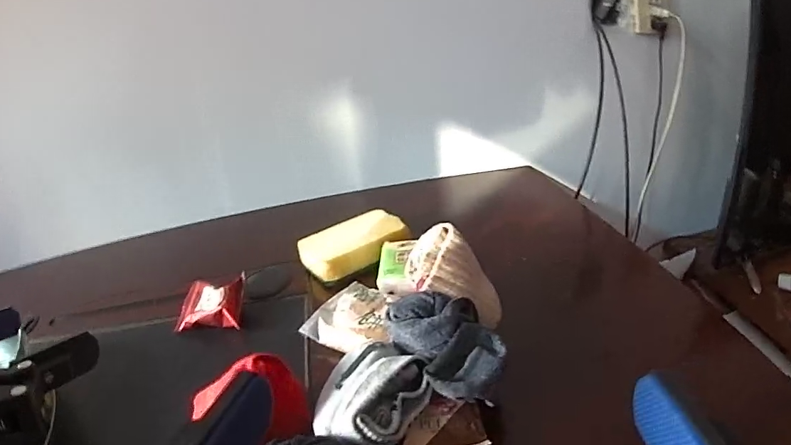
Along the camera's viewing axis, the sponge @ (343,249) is 423 mm out.
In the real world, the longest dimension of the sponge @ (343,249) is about 113 mm.
